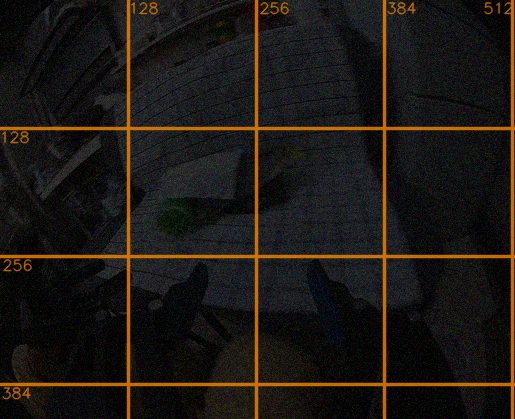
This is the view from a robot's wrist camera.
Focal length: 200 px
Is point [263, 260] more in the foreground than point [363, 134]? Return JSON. {"value": true}
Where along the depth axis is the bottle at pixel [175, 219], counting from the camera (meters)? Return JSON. {"value_m": 0.334}
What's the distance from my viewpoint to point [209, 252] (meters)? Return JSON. {"value_m": 0.316}
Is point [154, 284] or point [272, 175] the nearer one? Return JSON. {"value": "point [154, 284]"}
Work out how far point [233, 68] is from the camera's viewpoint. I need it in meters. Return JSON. {"value_m": 0.358}
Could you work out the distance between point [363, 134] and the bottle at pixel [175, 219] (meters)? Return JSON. {"value_m": 0.437}
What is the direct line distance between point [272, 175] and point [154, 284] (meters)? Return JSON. {"value_m": 0.289}
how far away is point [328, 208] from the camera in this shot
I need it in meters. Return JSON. {"value_m": 0.326}
